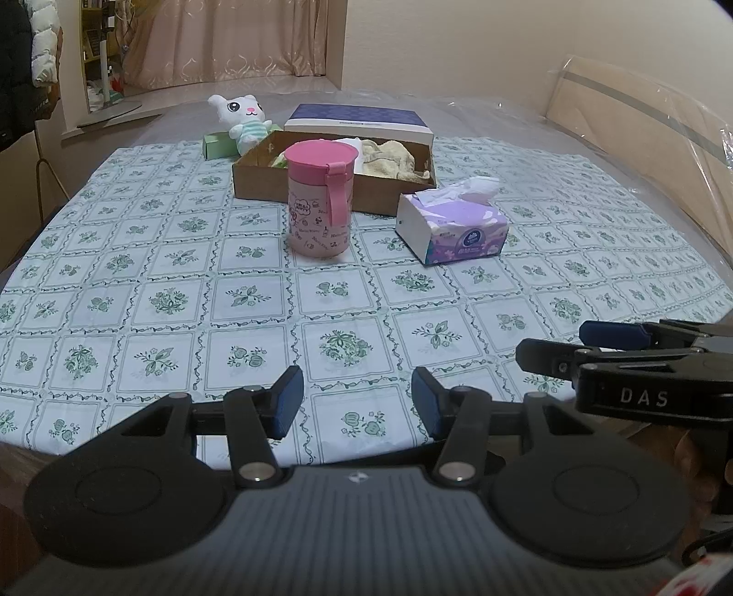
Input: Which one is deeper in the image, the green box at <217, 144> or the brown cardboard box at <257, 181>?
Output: That's the green box.
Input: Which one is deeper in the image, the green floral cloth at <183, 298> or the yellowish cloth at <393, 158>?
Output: That's the yellowish cloth.
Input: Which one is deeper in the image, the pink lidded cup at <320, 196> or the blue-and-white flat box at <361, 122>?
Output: That's the blue-and-white flat box.
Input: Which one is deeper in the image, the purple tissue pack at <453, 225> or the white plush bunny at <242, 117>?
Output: That's the white plush bunny.
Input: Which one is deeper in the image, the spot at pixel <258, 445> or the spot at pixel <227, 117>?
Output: That's the spot at pixel <227, 117>.
